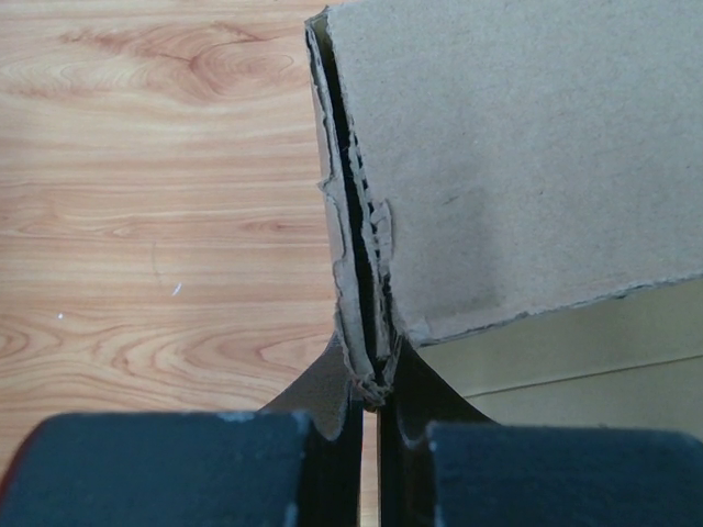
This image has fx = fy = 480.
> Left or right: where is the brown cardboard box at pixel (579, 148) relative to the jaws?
Right
